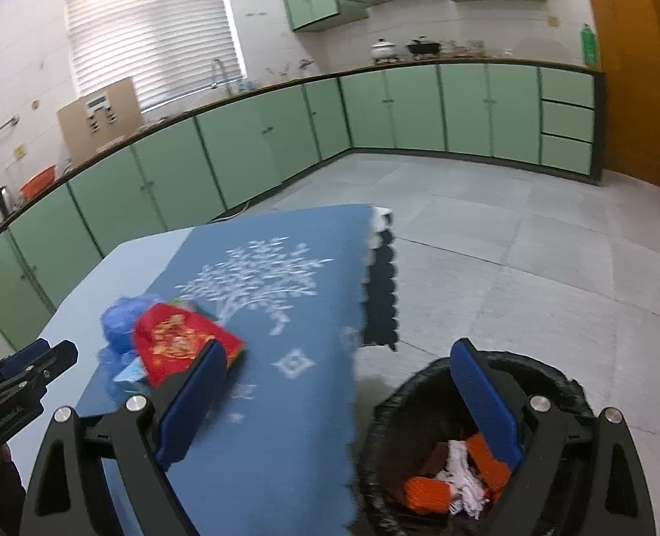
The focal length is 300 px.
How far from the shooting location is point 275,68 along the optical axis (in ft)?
7.315

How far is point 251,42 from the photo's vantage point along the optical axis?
1979 mm

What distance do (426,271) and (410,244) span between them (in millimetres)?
197

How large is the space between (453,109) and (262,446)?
2.165m

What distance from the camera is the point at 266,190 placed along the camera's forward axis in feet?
6.628

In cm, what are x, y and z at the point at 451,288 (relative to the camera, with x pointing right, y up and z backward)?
(41.2, -7.1, -94.6)

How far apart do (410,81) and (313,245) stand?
203.8cm

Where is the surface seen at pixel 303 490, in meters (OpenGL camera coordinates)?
(-0.018, -0.137, -0.144)

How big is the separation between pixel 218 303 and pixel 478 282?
885 millimetres

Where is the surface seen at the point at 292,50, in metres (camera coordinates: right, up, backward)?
(-0.378, 2.096, -2.278)

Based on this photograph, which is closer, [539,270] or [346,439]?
[346,439]

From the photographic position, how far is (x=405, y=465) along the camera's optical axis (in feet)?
1.304

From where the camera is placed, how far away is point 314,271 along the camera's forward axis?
0.323 meters

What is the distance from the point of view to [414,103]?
1.887m

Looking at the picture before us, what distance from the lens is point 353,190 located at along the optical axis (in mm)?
1819

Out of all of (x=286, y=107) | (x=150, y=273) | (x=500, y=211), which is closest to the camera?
(x=150, y=273)

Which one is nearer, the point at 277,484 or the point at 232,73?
the point at 277,484

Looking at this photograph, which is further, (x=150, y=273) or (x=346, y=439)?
(x=150, y=273)

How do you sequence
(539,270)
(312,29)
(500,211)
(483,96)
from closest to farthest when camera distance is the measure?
(539,270) < (500,211) < (483,96) < (312,29)

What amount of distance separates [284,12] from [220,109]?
1560 mm

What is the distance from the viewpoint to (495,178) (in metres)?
1.559

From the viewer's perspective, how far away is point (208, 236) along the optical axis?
0.468 meters

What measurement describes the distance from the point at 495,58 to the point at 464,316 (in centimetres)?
163.7
